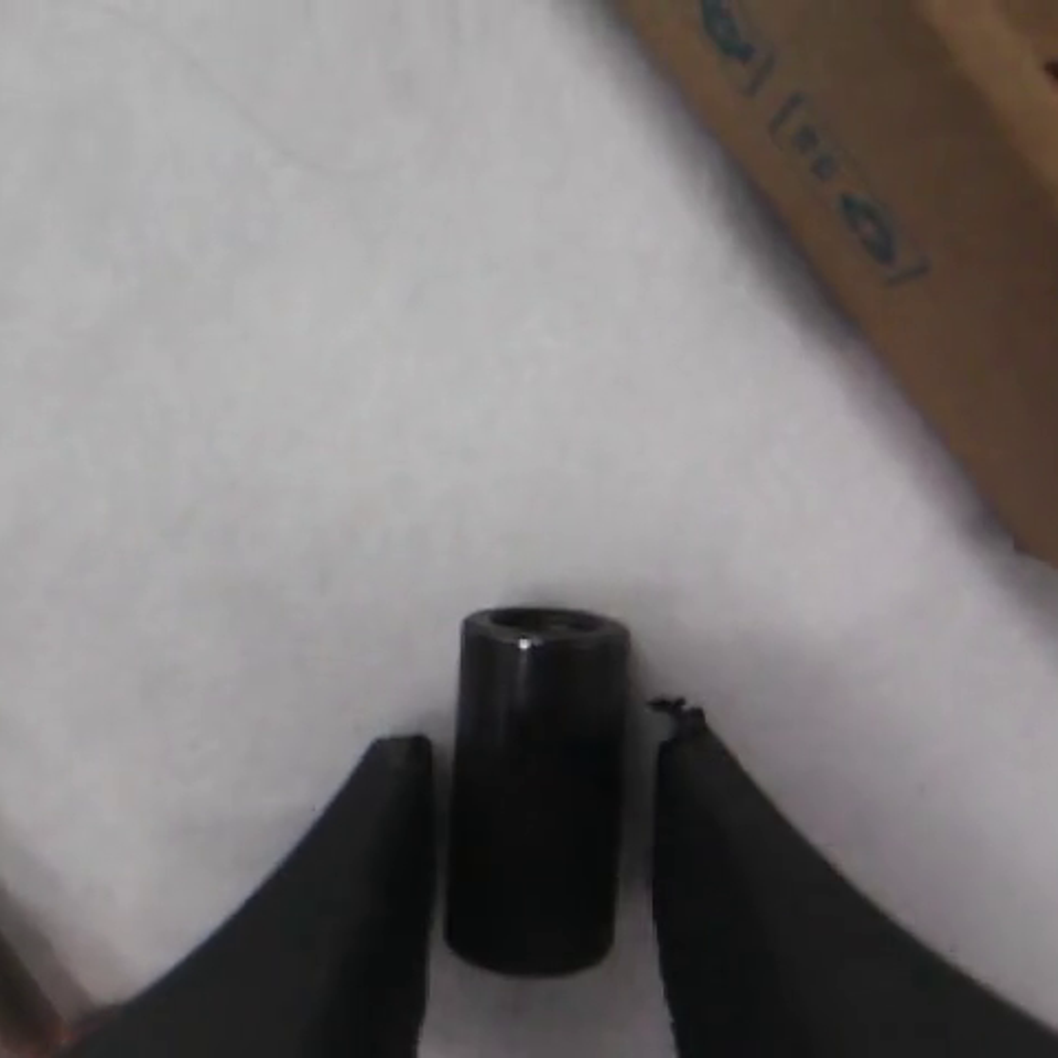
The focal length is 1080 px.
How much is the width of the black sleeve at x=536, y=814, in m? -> Roughly 0.019 meters
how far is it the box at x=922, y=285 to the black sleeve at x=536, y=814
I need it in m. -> Roughly 0.064 meters
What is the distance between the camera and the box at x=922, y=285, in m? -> Roughly 0.101 meters
